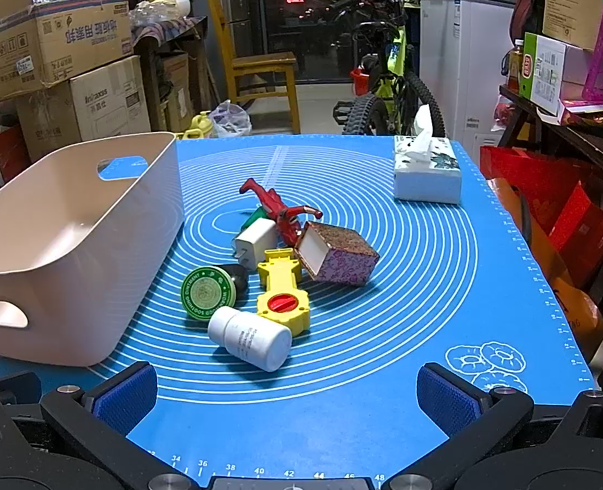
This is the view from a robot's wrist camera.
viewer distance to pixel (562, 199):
1025 millimeters
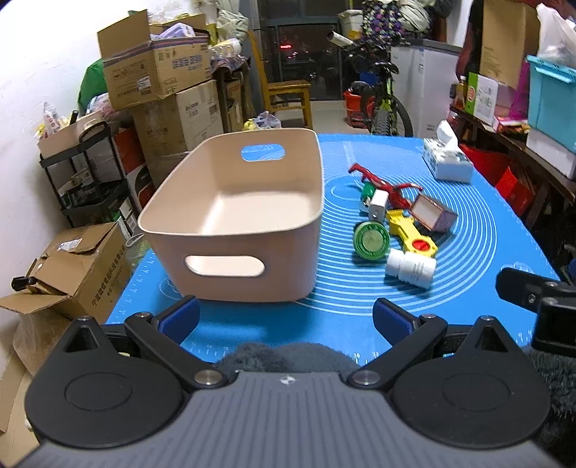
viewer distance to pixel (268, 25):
2364 millimeters
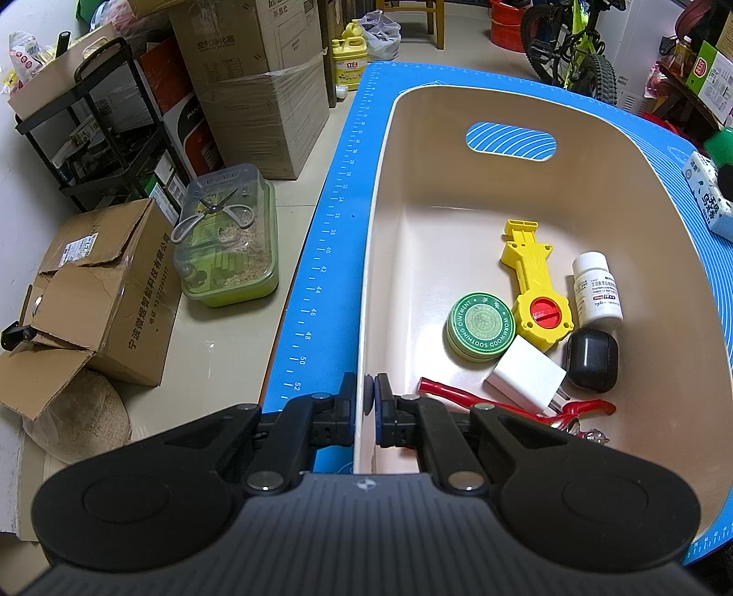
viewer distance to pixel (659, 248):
175 millimeters
